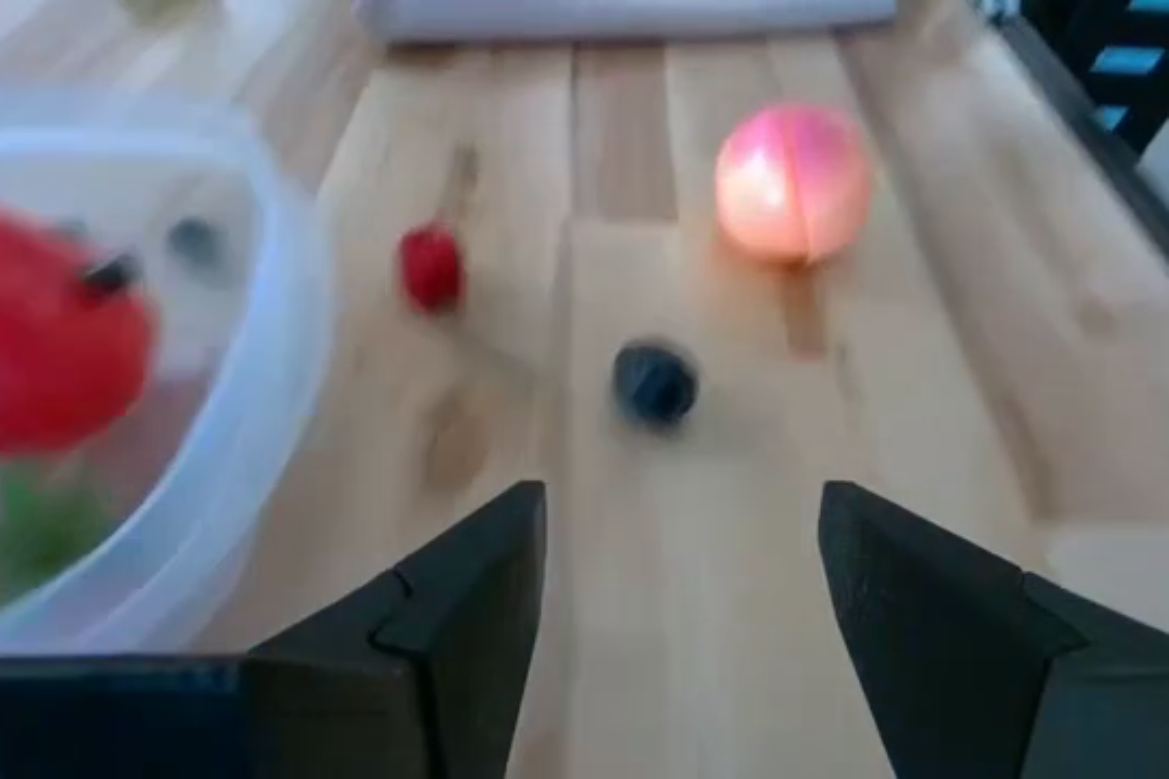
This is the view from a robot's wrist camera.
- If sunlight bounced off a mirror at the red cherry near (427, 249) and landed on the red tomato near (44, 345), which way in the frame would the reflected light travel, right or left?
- left
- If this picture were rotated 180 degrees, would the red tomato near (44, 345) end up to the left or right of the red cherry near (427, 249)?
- right
